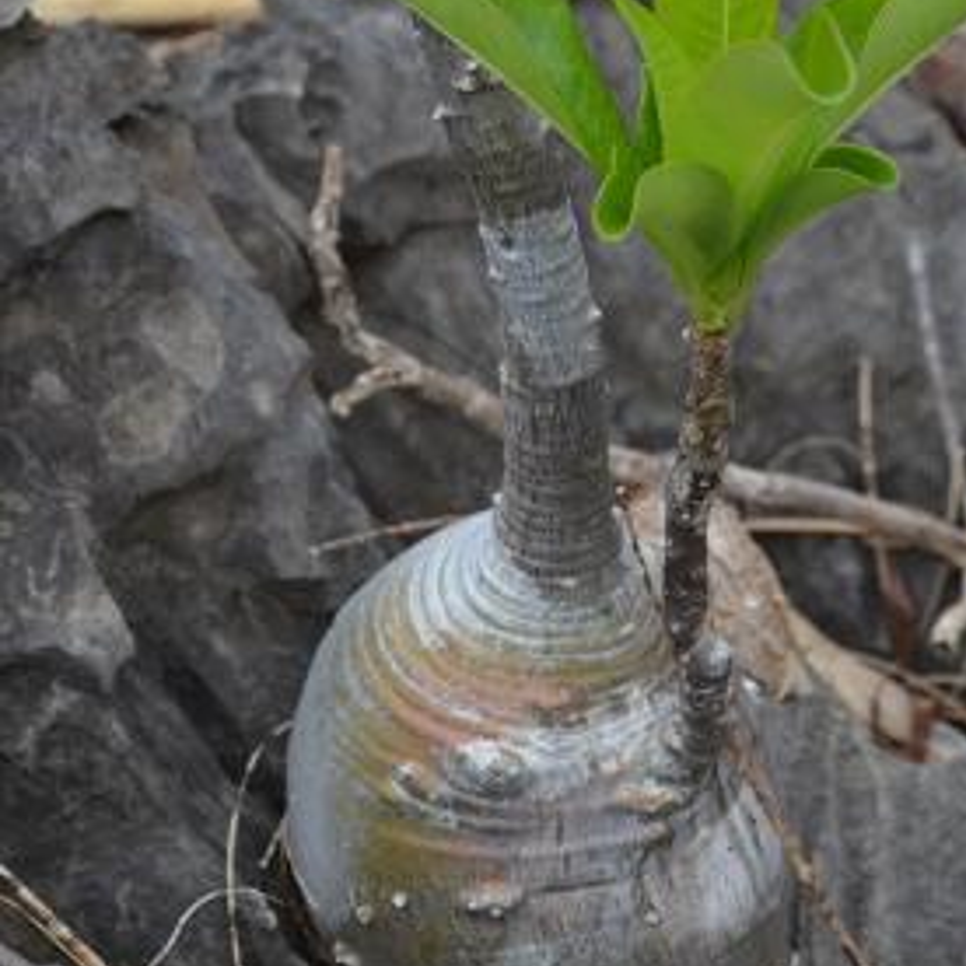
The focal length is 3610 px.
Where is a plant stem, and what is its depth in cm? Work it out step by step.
Location: (694, 484)
Edges: (680, 656), (712, 330)
Span in the image = √((712 − 680)² + (656 − 330)²) = 328 px
Actual span ≈ 8.7 cm
Distance = focal length × actual span / span in the image = 3610 × 8.7 / 328 = 95.8 cm
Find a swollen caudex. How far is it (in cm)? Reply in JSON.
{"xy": [537, 852], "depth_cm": 101.0}
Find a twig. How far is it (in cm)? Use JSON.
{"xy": [652, 470], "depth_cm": 124.1}
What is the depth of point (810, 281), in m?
1.356
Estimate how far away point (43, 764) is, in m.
1.068
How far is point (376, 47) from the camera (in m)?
1.325
